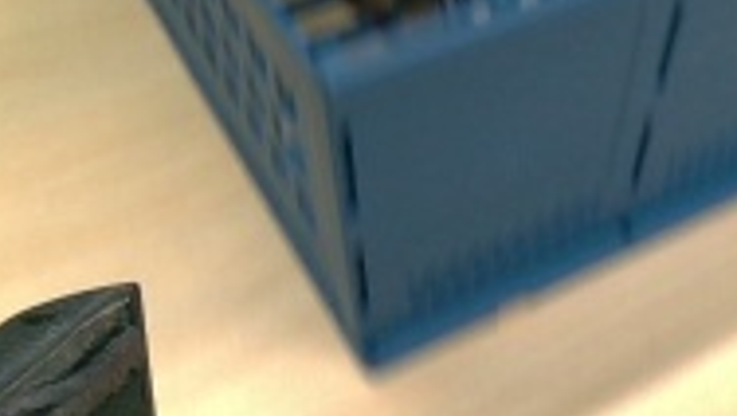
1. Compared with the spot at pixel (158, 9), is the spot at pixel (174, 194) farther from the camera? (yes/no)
no
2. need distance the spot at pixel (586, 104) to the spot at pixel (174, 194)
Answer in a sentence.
I'd say 131 millimeters.
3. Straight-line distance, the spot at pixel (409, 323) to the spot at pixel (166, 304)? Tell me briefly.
About 68 millimeters.
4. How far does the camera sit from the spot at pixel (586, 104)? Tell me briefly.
Close to 198 millimeters.
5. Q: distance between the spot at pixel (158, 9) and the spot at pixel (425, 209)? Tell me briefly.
164 millimeters
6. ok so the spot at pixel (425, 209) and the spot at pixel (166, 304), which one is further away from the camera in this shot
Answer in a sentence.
The spot at pixel (166, 304) sits farther back.
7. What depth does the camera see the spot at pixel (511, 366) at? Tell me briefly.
About 219 millimeters.
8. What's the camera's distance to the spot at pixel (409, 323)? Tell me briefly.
Roughly 224 millimeters from the viewpoint.
